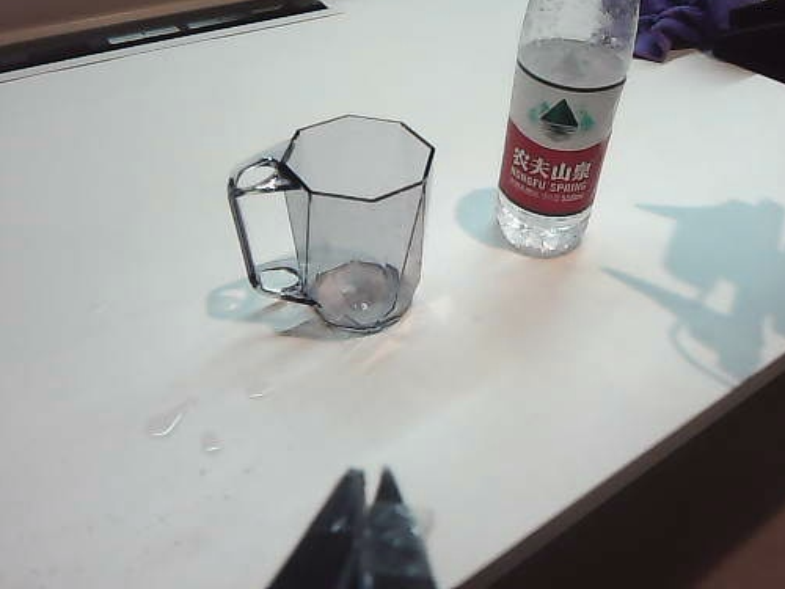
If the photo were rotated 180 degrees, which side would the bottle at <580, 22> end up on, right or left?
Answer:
left
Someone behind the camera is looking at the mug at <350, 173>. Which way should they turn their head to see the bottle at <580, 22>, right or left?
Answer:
right
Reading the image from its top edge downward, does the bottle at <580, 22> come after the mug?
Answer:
no
